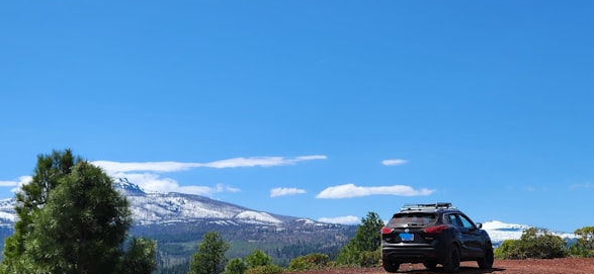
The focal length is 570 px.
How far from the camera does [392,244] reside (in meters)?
18.1

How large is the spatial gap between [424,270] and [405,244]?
1.69 meters

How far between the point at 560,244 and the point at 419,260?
13.5 m

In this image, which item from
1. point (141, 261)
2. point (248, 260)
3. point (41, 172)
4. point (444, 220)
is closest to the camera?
point (444, 220)

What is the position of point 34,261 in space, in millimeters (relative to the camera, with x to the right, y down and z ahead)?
(-13439, 6389, 28349)

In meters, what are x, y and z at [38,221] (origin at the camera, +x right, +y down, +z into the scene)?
(-13.18, 4.35, 28.32)

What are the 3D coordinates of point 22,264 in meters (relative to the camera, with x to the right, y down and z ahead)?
(-14.26, 6.63, 28.70)

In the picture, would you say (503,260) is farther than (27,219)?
No

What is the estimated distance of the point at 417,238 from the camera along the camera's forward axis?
1770 centimetres

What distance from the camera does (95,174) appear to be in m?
29.9

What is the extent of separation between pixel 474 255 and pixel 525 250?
10550mm

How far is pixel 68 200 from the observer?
92.7 ft

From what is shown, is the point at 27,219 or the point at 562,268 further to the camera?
the point at 27,219

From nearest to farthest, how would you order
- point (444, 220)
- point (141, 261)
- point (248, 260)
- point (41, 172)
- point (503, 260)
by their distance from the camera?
point (444, 220) < point (503, 260) < point (141, 261) < point (41, 172) < point (248, 260)

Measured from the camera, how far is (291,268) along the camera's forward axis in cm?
3791

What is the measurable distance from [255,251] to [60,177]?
36809 millimetres

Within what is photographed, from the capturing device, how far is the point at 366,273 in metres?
19.0

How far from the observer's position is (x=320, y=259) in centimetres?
3970

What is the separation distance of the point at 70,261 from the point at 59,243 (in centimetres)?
108

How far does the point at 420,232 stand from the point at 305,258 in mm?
24173

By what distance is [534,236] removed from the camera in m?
28.6

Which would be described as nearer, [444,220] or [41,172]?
[444,220]

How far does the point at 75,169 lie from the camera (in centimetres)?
3006
